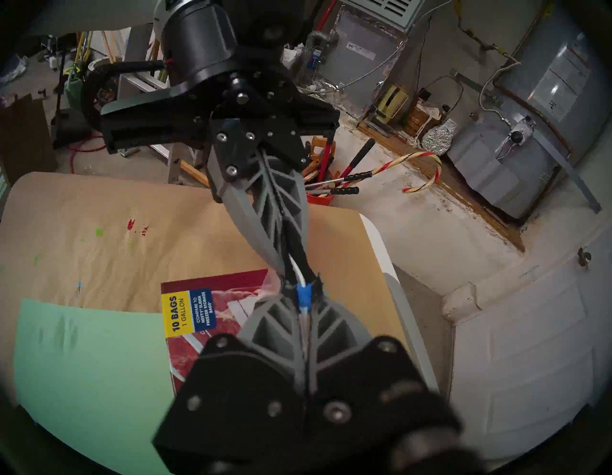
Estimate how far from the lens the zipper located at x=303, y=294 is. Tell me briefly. The depth of the zipper located at x=303, y=294 is 113 mm.
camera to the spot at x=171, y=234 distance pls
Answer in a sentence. The image puts the spot at x=171, y=234 at a depth of 234 mm.
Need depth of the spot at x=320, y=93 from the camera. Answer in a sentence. Looking through the camera, the spot at x=320, y=93 is about 1193 mm away.
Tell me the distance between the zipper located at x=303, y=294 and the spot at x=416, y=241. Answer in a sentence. The distance separating the zipper located at x=303, y=294 and the spot at x=416, y=241 is roughly 1369 mm.
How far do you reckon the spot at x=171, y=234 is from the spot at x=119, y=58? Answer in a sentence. Measured point to point, the spot at x=171, y=234 and the spot at x=119, y=58 are 1985 mm apart.
